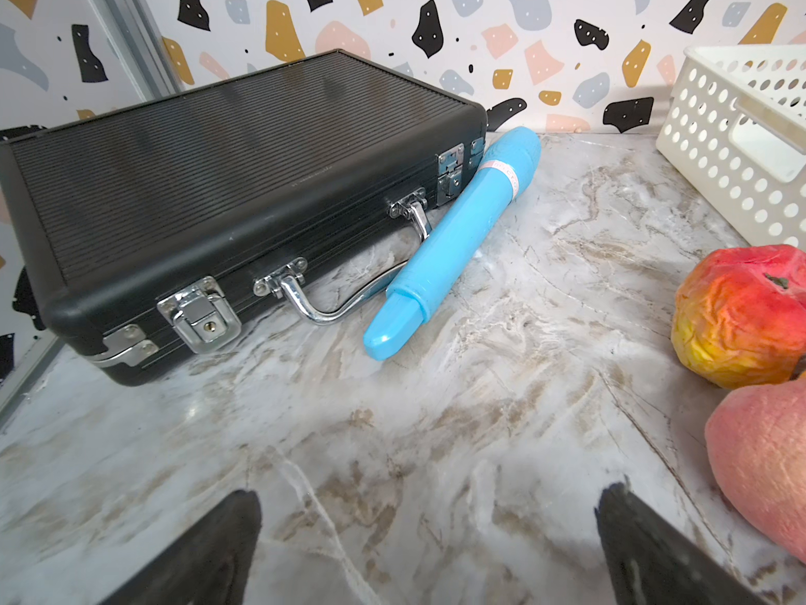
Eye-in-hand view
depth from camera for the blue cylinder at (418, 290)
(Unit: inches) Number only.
8.0
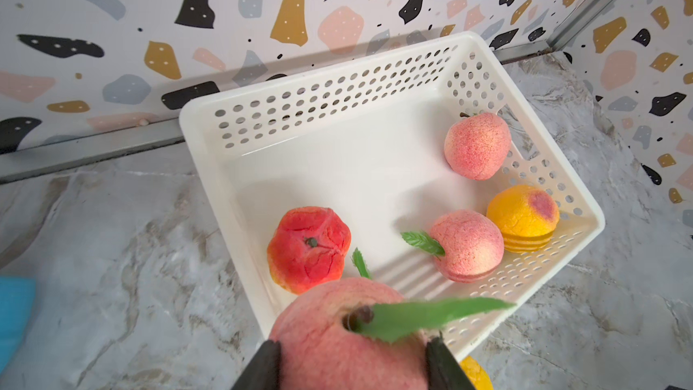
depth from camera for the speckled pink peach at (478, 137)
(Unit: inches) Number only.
11.9
